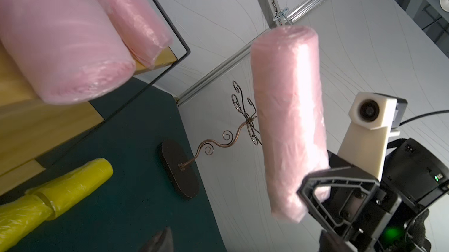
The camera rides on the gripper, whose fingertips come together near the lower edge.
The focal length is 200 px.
Is the labelled yellow roll at (64, 191) at a distance of less than 60 centimeters from the tips of the gripper fingers? Answer: yes
Quick check: fingertips to the pink roll at (288, 92), along the approach axis, how far? In centimetres, please. Digits only. Answer: 6.0
Find the gripper displacement, left-right and up-down in the camera view, that aligns it with the pink roll at (288, 92). In centimetres, please. Answer: right 2.6 / up 5.1
